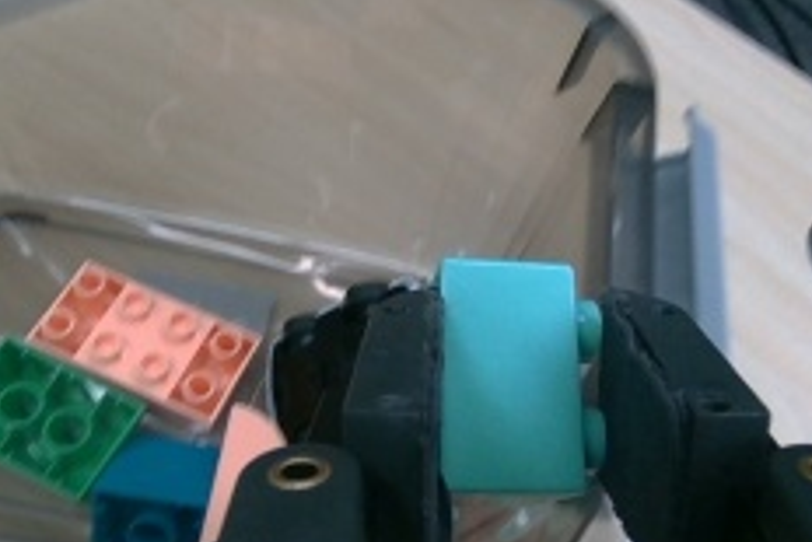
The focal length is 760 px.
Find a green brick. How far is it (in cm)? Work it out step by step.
Pixel: (43, 417)
Endpoints: (16, 466), (66, 366)
Span in pixels = √((66 - 16)² + (466 - 366)²) = 112 px
Real span ≈ 3.1 cm
Depth = focal length · real span / span in pixels = 760 · 3.1 / 112 = 21.0 cm
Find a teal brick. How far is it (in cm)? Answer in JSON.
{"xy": [505, 372], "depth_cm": 10.1}
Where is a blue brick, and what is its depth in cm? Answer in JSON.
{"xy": [152, 498], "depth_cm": 20.7}
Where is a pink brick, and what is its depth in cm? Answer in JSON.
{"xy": [152, 340], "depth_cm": 23.8}
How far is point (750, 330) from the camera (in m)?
0.31
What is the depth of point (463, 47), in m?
0.21
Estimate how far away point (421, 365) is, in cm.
8.3
